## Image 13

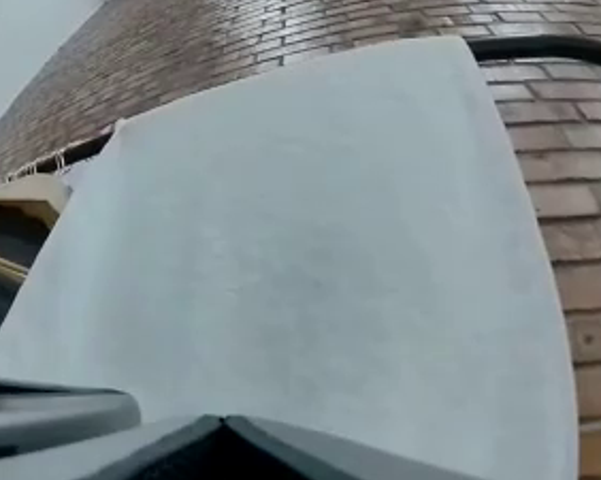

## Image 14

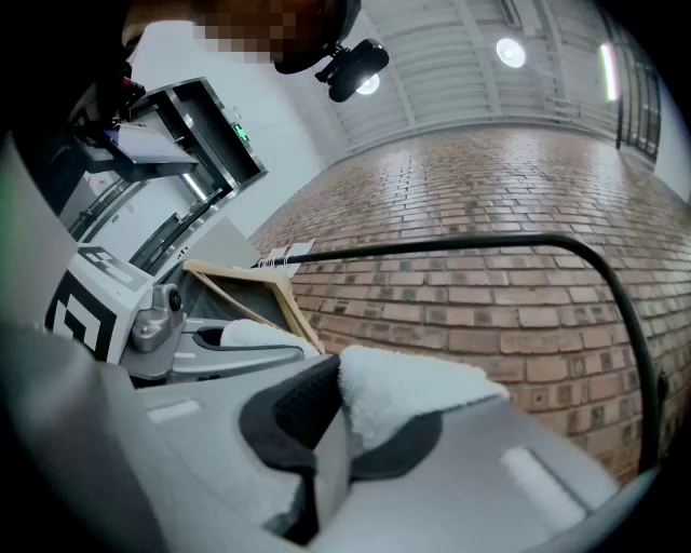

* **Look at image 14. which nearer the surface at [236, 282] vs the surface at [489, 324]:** surface at [489, 324]
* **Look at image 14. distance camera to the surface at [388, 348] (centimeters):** 42.5
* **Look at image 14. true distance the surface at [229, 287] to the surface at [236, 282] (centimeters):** 3.0
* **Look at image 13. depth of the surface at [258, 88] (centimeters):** 33.6
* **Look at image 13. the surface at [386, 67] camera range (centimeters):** 30.2
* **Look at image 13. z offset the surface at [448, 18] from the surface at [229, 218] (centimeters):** 58.3
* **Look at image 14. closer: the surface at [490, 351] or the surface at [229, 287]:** surface at [490, 351]
